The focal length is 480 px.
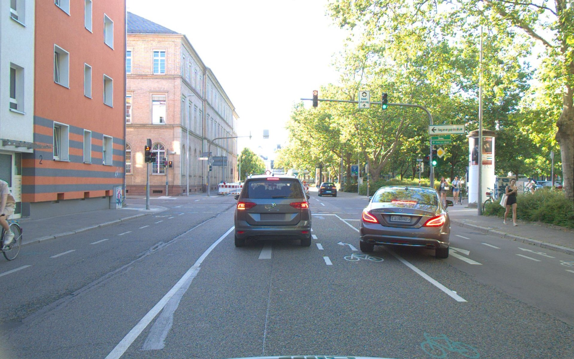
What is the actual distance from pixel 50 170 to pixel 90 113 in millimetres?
4370

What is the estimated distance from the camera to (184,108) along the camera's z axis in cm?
4537

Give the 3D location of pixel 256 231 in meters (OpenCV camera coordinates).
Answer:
(-0.76, 1.14, 10.50)

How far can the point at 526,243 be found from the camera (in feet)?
42.6

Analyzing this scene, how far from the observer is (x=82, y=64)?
20.4 metres

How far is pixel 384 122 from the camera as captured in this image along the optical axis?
5398cm

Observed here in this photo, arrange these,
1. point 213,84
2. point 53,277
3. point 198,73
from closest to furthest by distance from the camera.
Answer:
point 53,277
point 198,73
point 213,84

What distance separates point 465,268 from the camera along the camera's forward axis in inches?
342

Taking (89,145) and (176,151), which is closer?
(89,145)

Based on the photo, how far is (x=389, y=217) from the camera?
9348 mm

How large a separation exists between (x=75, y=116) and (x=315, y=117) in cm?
5382

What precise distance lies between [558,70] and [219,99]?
56.8 m

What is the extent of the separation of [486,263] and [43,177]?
14723mm

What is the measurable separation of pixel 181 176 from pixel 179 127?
13.5 feet

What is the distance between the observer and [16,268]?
8624 millimetres

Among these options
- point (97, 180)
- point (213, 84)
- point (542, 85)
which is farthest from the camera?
point (213, 84)

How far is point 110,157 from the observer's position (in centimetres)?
2411

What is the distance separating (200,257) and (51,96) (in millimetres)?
11357

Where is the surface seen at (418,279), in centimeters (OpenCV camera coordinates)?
(200, 155, 761)

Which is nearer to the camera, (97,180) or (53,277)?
(53,277)

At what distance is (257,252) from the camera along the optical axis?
10174 mm

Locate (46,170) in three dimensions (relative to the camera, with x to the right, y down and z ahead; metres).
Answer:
(-8.77, -0.23, 17.28)

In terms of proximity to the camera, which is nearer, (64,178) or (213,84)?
(64,178)
